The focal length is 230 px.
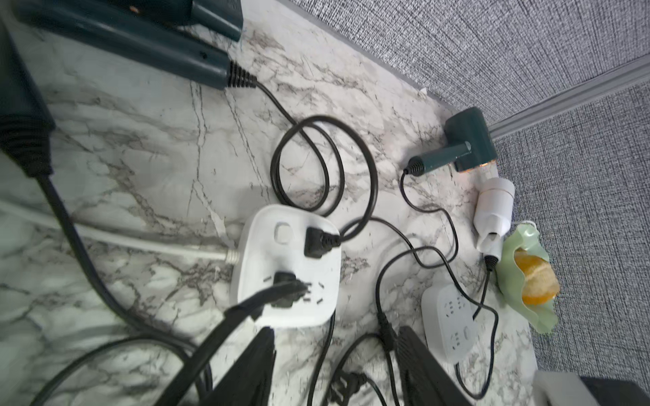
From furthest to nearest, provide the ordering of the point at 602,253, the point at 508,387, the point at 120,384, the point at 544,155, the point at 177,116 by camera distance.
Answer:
the point at 544,155, the point at 602,253, the point at 508,387, the point at 177,116, the point at 120,384

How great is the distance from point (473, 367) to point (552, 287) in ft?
0.78

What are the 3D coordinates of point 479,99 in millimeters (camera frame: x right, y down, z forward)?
(398, -249, 576)

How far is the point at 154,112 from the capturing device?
0.628ft

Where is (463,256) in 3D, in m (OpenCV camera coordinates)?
(0.272, 0.098, 0.436)

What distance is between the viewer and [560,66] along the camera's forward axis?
49.3cm

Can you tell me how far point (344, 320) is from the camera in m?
0.26

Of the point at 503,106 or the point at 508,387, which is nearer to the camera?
the point at 508,387

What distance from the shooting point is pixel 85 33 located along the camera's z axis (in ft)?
0.54

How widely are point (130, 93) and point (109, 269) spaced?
12.6cm

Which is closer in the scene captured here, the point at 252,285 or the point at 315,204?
the point at 252,285

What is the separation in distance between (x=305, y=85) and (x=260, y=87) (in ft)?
0.24

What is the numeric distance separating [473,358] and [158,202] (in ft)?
1.67

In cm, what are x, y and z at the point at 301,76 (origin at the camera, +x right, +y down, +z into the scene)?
(-2.8, -14.8, 28.9)

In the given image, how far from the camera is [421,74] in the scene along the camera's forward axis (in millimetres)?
481

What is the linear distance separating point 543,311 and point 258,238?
0.64m

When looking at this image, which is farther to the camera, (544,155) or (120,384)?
(544,155)

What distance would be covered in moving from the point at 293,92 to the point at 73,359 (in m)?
0.28

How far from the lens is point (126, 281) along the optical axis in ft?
0.53

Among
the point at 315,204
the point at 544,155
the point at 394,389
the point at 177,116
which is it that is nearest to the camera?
the point at 394,389

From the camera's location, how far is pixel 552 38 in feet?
1.41

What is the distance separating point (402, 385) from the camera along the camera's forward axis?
0.06 m

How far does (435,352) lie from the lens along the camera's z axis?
310mm
